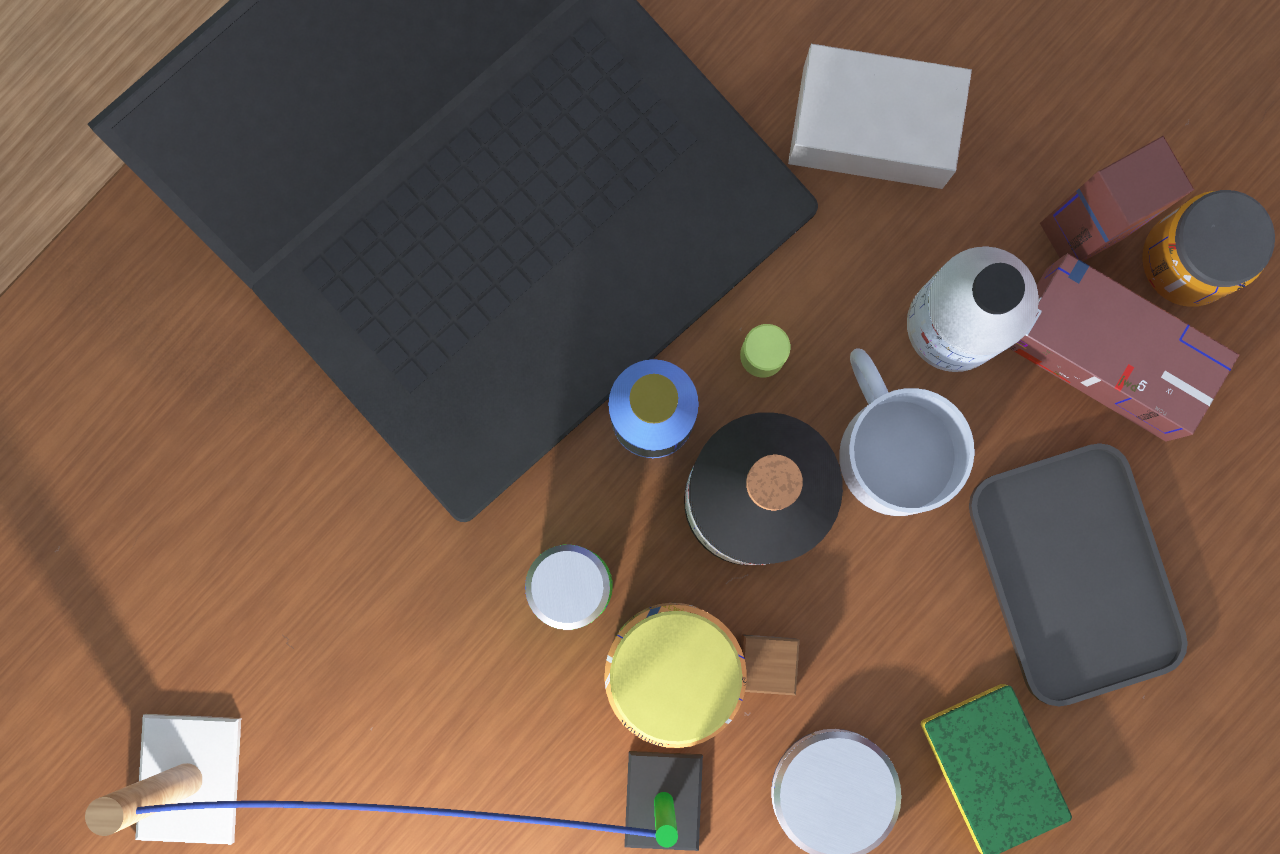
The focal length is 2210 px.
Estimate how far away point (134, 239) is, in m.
1.529
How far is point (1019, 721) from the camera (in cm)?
147.8
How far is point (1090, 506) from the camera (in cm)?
151.3
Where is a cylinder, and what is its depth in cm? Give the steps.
Position in the image: (765, 350)
Opposite edges: (753, 375), (777, 326)
Apparent span = sqrt((777 - 753)^2 + (375 - 326)^2) = 55 px
Physical span: about 3.7 cm
Depth = focal length * physical span / apparent span = 2210 * 3.7 / 55 = 148.7 cm
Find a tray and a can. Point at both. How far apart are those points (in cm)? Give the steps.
Tray: pixel (1078, 575), depth: about 151.0 cm
Can: pixel (568, 586), depth: about 137.9 cm
Gap in the image plane: about 34.4 cm
Depth gap = 151.0 - 137.9 = 13.1 cm
Total distance = sqrt(gap in the image plane^2 + depth gap^2) = sqrt(34.4^2 + 13.1^2) = 36.8 cm
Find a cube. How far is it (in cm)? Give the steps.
Position in the image: (770, 664)
Opposite edges: (767, 692), (770, 636)
Apparent span = sqrt((770 - 767)^2 + (692 - 636)^2) = 56 px
Physical span: about 3.7 cm
Depth = focal length * physical span / apparent span = 2210 * 3.7 / 56 = 146.0 cm
